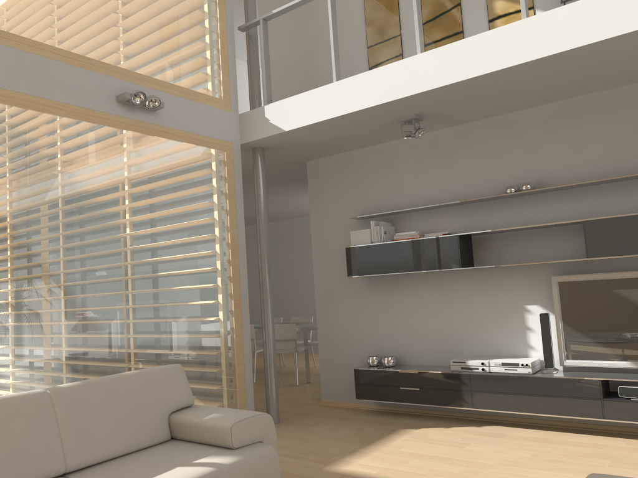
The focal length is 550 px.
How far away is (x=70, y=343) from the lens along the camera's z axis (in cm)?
380

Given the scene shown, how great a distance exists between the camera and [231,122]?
528cm

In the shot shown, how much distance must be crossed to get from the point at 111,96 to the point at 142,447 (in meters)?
2.62

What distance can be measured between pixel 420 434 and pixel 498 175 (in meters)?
2.34

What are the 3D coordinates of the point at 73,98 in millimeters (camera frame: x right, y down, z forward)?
(-1780, -1017, 4001)

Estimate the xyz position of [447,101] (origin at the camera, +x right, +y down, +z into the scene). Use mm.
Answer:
(1032, -1112, 4452)

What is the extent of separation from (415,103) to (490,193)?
116 cm

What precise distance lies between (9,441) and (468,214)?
396 cm

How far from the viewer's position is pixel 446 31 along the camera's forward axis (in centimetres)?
528

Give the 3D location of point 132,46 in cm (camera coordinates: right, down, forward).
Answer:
(-151, -155, 446)

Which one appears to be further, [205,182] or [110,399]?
[205,182]

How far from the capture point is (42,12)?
388 centimetres

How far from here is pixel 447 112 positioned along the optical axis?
4.75 meters

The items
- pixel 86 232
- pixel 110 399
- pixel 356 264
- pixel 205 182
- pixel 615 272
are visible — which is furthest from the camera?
pixel 356 264

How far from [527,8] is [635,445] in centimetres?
319

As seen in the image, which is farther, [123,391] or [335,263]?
[335,263]

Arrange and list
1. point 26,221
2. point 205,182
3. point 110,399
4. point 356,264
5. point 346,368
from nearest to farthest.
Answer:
1. point 110,399
2. point 26,221
3. point 205,182
4. point 356,264
5. point 346,368

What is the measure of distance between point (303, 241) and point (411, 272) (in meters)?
6.14

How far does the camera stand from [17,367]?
3.50 metres

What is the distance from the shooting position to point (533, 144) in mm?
4766

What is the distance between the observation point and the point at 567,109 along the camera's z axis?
4.61 meters

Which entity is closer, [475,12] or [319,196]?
[475,12]

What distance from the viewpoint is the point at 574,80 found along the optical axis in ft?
13.7
